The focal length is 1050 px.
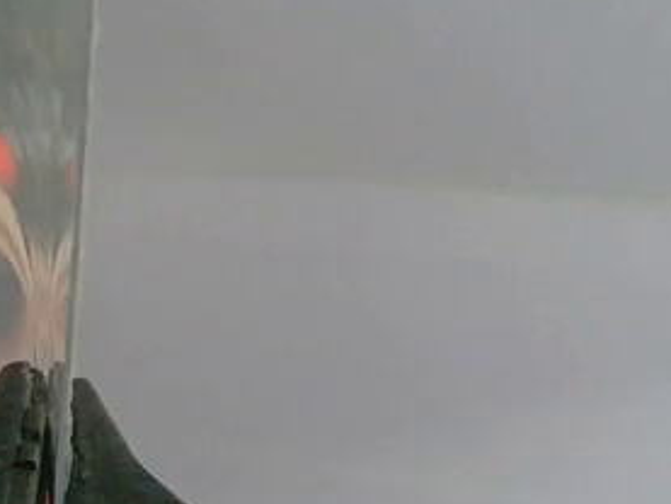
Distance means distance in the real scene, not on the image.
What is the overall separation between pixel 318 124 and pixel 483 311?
7.48 inches

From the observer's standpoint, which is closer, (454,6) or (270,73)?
(454,6)

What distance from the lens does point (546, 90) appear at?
0.78 m

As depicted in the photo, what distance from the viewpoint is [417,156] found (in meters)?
0.87

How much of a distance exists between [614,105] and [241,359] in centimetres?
32.4

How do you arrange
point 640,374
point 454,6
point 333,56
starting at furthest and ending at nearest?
1. point 640,374
2. point 333,56
3. point 454,6

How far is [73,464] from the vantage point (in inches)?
4.09

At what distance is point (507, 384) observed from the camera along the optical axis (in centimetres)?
82.8

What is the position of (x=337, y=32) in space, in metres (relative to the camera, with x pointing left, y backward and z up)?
(0.001, -0.730, 0.147)

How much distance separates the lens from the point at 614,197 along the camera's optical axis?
89.0 cm

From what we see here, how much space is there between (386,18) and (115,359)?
0.34 m

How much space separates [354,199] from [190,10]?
24.8cm

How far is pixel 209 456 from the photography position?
809 millimetres

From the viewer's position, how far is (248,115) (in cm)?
82.6

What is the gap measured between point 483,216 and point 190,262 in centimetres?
23.6

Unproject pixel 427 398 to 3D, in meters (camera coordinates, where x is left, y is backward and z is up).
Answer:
(-0.064, -0.826, -0.110)

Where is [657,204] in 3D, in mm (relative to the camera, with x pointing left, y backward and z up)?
(-237, -887, 36)

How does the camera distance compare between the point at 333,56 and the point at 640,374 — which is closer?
the point at 333,56

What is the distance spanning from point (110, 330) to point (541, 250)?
0.34m

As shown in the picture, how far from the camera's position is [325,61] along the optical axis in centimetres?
76.1

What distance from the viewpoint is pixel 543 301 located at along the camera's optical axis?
2.803ft

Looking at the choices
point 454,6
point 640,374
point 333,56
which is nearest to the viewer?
point 454,6
